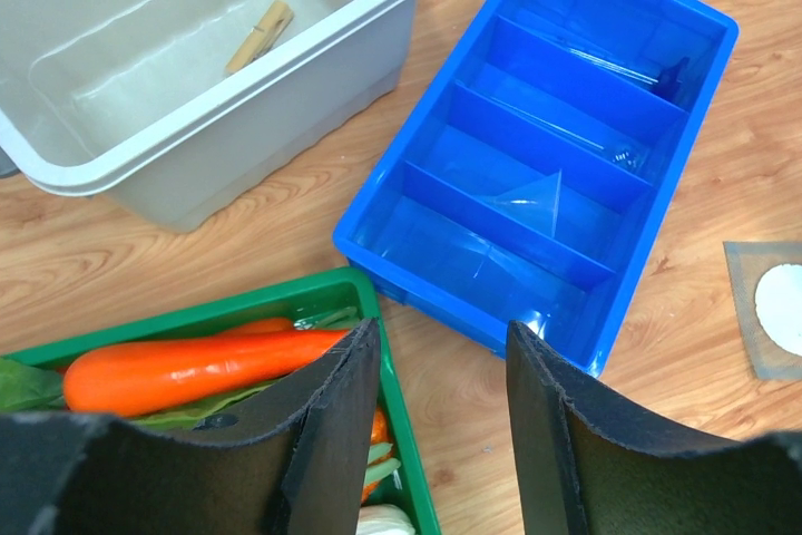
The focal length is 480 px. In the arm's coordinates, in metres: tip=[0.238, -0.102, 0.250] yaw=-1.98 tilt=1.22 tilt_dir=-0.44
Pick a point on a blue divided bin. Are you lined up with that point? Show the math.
Blue divided bin: pixel (498, 227)
Going straight down, the gripper lands at: (417, 392)
Gap right in the image ~ 0.059 m
Gap up in the image ~ 0.125 m
Image right, in the arm's axes = (cos(yaw), sin(yaw)) = (cos(-1.98), sin(-1.98)) = (-0.398, -0.917)
Image up, in the arm's axes = (-sin(yaw), cos(yaw)) = (0.917, -0.398)
Move = gap right * image right + gap up * image up = 0.059 * (-0.398, -0.917) + 0.125 * (0.917, -0.398) = (0.091, -0.104) m
Target = tip + move = (0.238, -0.102) + (0.091, -0.104) = (0.329, -0.206) m
Length of the move = sqrt(0.091**2 + (-0.104)**2) = 0.138 m
Lined up (within 0.02 m)? 0.138 >= 0.02, so no
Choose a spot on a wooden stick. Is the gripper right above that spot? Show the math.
Wooden stick: pixel (265, 32)
Going straight down, the gripper lands at: (417, 392)
Gap right in the image ~ -0.148 m
Gap up in the image ~ 0.313 m
Image right, in the arm's axes = (cos(yaw), sin(yaw)) = (cos(-1.98), sin(-1.98)) = (-0.398, -0.917)
Image up, in the arm's axes = (-sin(yaw), cos(yaw)) = (0.917, -0.398)
Move = gap right * image right + gap up * image up = -0.148 * (-0.398, -0.917) + 0.313 * (0.917, -0.398) = (0.346, 0.011) m
Target = tip + move = (0.238, -0.102) + (0.346, 0.011) = (0.584, -0.091) m
Length of the move = sqrt(0.346**2 + 0.011**2) = 0.346 m
Lined up (within 0.02 m)? 0.346 >= 0.02, so no
